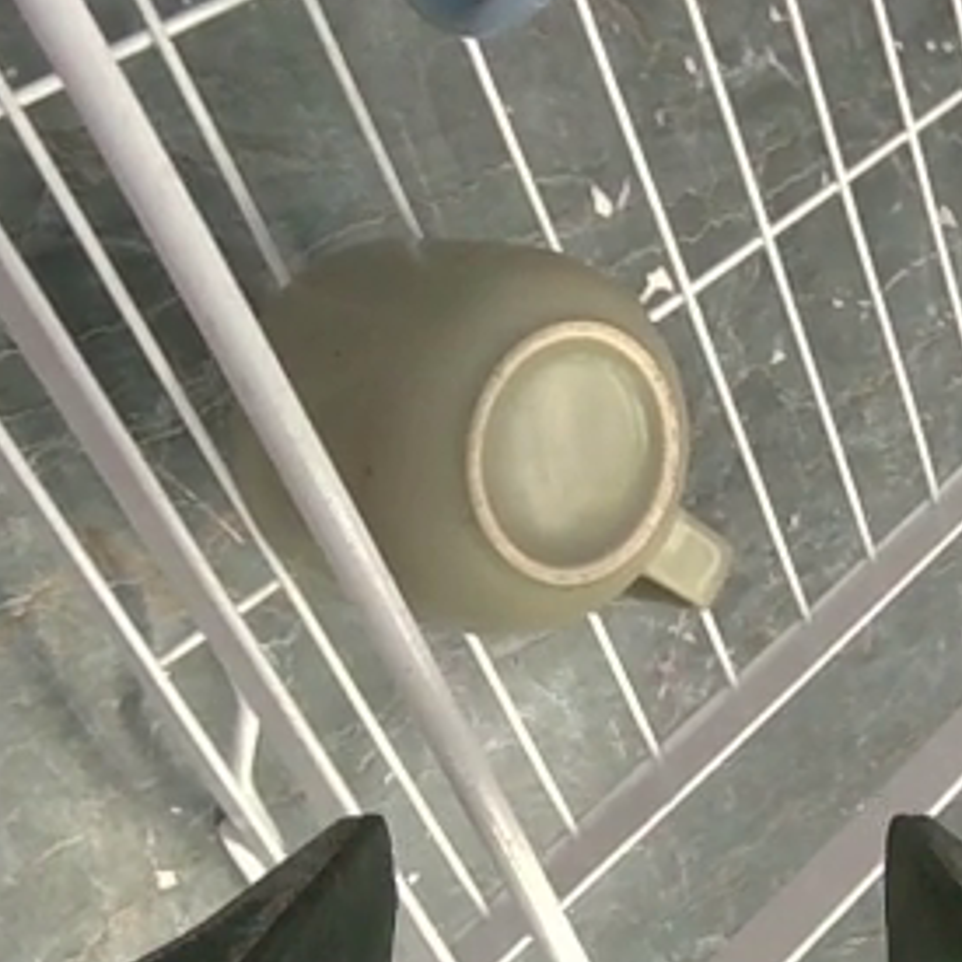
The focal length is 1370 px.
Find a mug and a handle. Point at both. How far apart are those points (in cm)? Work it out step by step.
Mug: pixel (487, 393), depth ≈ 19.4 cm
Handle: pixel (467, 12), depth ≈ 20.2 cm
Difference in the image plane ≈ 5.8 cm
Depth difference = 20.2 - 19.4 = 0.8 cm
Total distance = sqrt(difference in the image plane^2 + depth difference^2) = sqrt(5.8^2 + 0.8^2) = 5.9 cm
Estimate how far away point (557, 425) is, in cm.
20.4
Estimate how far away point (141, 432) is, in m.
0.262
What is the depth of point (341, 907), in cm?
12.1
